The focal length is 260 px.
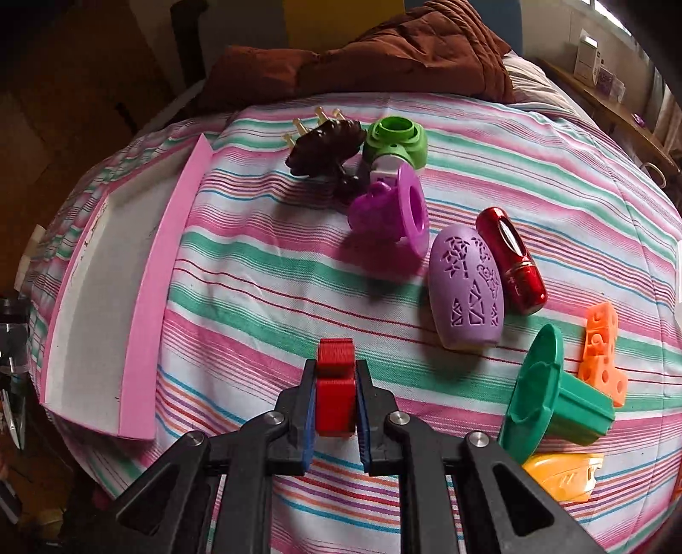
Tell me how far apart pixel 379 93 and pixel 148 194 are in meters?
0.323

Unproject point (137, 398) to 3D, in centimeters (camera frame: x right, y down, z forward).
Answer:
(-11.7, 6.0, 11.4)

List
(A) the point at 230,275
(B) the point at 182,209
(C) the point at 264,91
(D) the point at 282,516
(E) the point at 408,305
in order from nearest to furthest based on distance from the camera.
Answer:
1. (D) the point at 282,516
2. (E) the point at 408,305
3. (A) the point at 230,275
4. (B) the point at 182,209
5. (C) the point at 264,91

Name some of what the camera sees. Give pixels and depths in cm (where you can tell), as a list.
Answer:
- small red plastic block (335,384): 10.0 cm
- tray (140,298): 13.3 cm
- orange holed block (601,350)
- red glossy tube (511,260): 12.5 cm

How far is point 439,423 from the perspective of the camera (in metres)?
0.112

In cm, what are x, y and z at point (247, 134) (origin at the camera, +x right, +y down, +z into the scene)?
(-10.1, -18.9, 24.8)

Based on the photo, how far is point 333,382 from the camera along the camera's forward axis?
0.101m

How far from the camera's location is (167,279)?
16.4cm

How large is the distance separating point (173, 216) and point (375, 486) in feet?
0.753

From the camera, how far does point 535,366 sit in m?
0.099

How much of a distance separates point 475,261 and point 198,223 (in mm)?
201

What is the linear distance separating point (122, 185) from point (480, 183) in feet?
1.390

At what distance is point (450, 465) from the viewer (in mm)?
61

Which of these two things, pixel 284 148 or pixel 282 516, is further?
pixel 284 148

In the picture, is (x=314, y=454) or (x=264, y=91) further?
(x=264, y=91)

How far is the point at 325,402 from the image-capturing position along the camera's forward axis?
0.325ft

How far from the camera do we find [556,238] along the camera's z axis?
0.476 feet

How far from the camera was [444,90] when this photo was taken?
0.250 meters
